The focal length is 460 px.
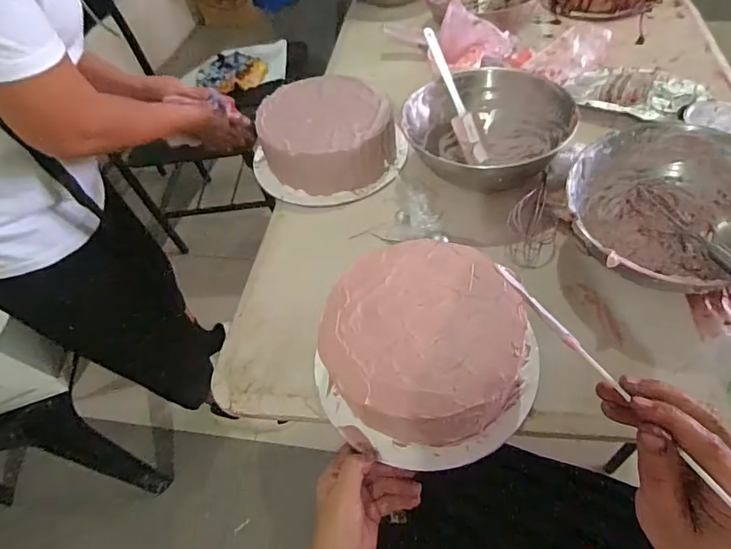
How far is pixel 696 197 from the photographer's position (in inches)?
21.88

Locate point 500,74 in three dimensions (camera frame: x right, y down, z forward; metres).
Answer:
(0.206, -0.304, 0.683)

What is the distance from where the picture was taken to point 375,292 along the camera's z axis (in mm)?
477

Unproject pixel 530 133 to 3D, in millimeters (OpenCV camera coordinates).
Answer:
(252, -215, 679)

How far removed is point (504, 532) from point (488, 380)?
27.4 cm

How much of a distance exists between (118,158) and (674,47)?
140.3 centimetres

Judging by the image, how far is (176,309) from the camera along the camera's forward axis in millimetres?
1075

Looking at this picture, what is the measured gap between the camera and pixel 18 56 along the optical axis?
516 millimetres

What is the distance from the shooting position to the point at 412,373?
1.368 ft

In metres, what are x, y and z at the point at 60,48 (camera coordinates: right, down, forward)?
(-0.338, -0.253, 0.557)

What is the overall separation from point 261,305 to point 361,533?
29.3 centimetres

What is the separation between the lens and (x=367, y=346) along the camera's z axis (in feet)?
1.448

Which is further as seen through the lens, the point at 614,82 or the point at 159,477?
the point at 159,477

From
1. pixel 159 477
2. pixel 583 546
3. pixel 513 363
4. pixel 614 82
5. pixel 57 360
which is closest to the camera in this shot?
pixel 513 363

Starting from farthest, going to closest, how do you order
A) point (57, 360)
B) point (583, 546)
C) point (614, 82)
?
point (57, 360) → point (614, 82) → point (583, 546)

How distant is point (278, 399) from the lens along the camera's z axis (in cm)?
51.6

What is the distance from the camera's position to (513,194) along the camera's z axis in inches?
25.98

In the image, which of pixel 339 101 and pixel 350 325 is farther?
pixel 339 101

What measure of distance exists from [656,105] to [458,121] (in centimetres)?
31.4

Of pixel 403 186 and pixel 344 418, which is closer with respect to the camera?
pixel 344 418

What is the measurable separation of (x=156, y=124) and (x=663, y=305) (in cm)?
71.8

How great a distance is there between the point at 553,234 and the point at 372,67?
57.3 cm

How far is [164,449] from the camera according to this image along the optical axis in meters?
1.233
